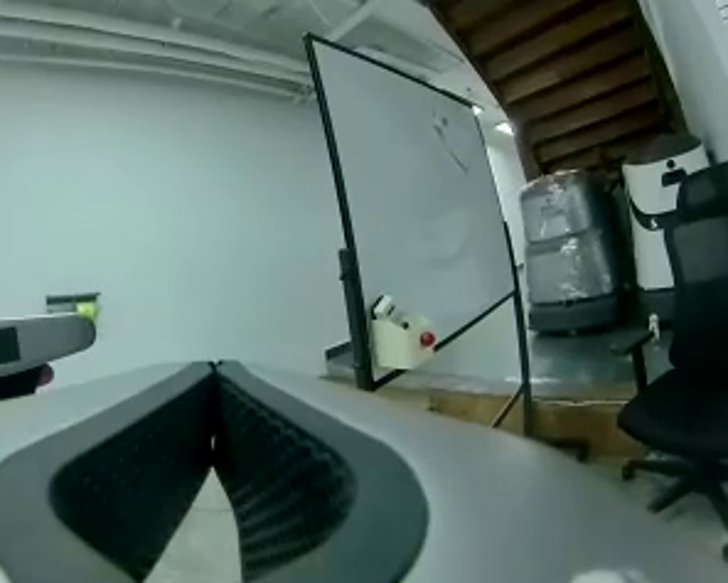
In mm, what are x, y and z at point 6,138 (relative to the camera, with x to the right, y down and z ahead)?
(-1936, -759, 1284)

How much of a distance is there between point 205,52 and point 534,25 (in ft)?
7.874

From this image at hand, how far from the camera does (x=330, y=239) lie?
3.250 m

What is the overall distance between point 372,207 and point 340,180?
0.124 m

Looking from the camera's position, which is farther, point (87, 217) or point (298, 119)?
point (298, 119)

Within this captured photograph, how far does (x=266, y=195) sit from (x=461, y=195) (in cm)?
173.6

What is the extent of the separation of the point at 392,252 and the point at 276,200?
6.659ft

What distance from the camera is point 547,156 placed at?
3.377m

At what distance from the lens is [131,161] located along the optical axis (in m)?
1.894

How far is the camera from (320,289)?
3.112 m

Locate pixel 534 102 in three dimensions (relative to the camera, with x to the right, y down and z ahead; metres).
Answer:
(1.538, -1.462, 2.991)

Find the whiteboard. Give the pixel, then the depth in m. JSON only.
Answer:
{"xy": [421, 205], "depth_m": 1.174}

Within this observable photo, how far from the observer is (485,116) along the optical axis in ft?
15.724

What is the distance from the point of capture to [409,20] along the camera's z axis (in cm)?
231.6

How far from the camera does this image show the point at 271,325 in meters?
2.685

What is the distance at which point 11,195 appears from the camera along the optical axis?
1.341m

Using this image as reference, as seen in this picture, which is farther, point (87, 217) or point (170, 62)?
point (170, 62)

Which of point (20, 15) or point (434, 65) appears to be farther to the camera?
point (434, 65)
